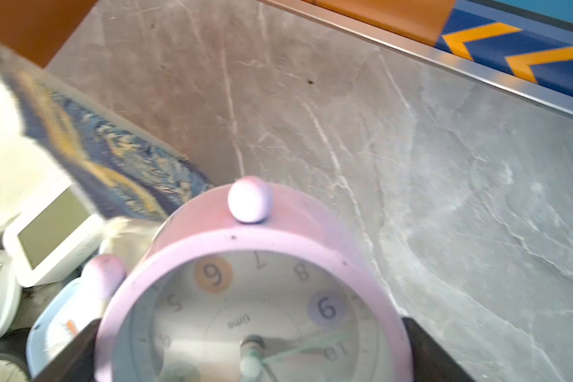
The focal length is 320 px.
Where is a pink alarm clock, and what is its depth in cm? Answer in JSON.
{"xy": [253, 321], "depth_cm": 9.4}
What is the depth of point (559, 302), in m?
0.335
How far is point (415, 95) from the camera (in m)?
0.445
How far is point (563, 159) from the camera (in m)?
0.383
